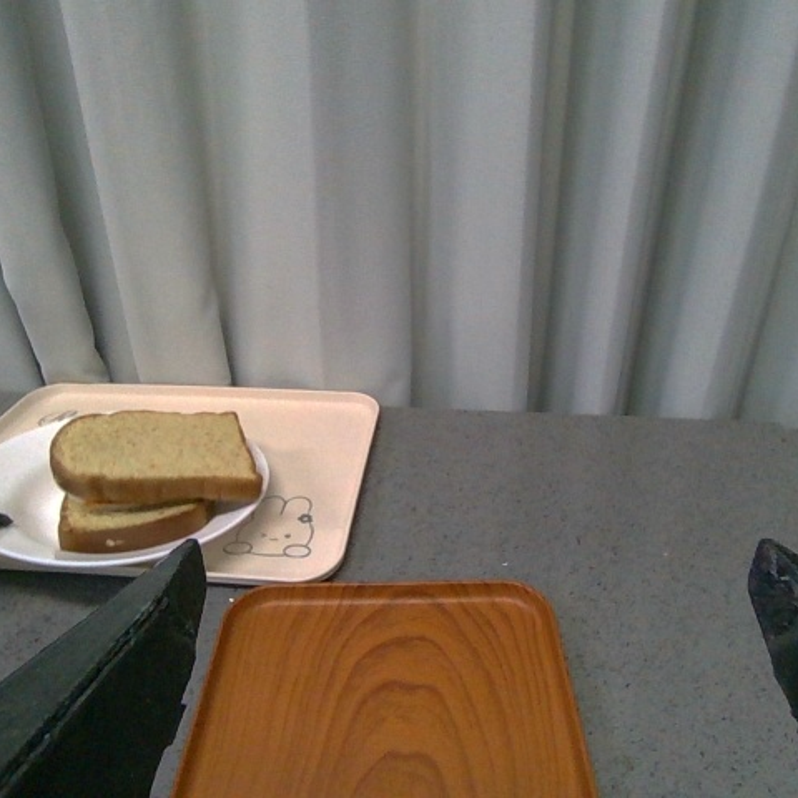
1. Check whether the orange tray near 421,690 sits less than 500 mm away from the jaw tips. (yes/no)
Yes
